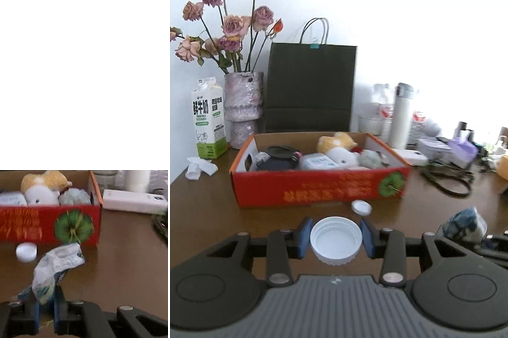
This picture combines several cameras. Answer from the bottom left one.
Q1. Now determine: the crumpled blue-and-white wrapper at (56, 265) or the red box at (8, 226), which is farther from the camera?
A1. The red box

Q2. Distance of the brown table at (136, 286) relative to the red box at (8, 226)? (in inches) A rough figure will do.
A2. 8 inches

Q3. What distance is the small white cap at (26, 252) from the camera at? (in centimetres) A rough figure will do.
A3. 31 centimetres

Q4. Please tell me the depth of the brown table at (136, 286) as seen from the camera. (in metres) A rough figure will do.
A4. 0.28 metres

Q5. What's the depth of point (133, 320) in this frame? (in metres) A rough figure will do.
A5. 0.08 metres

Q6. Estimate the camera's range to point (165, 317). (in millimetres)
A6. 236 millimetres

